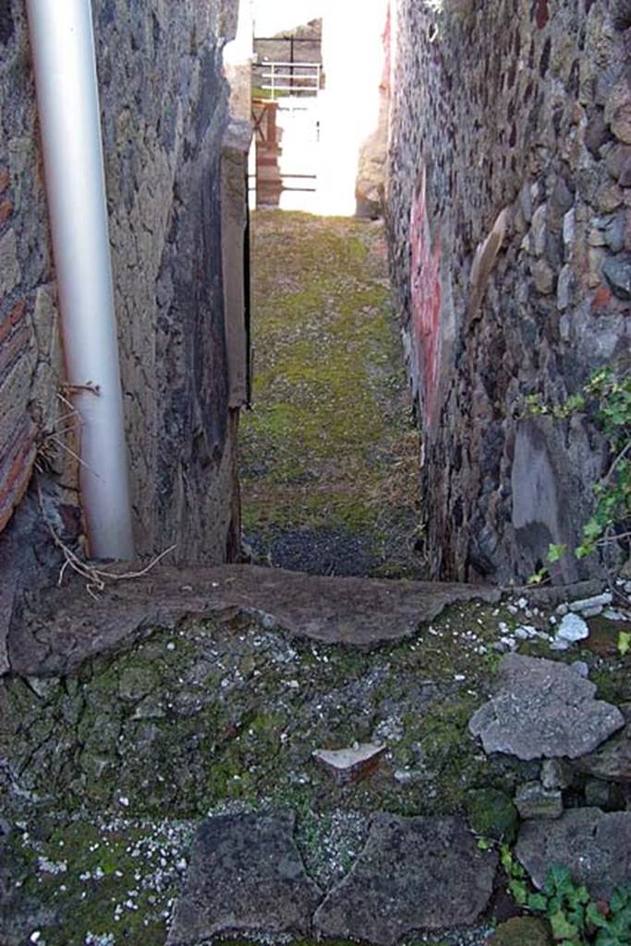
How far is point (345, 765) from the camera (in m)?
1.698
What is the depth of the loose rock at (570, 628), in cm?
195.0
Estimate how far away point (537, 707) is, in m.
1.732
